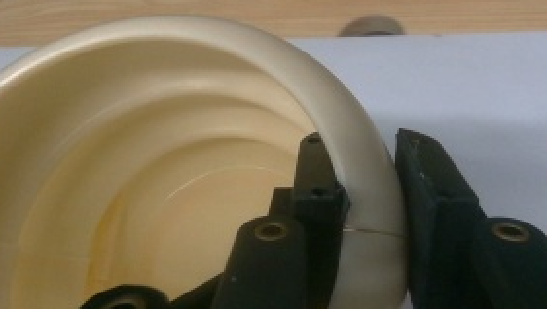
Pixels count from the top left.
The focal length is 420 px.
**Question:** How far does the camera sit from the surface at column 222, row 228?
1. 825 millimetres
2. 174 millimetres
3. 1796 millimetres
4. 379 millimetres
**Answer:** 2. 174 millimetres

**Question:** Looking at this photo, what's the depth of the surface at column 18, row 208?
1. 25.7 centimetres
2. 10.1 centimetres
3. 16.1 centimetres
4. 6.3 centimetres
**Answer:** 3. 16.1 centimetres

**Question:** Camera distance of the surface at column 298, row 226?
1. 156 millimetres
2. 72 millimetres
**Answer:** 2. 72 millimetres

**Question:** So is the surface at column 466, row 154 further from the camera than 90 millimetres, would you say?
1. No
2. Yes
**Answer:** 2. Yes

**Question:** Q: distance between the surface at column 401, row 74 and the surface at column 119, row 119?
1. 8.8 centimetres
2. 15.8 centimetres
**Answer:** 2. 15.8 centimetres

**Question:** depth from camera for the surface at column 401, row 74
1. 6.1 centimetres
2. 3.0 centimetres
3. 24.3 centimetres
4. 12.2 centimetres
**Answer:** 3. 24.3 centimetres

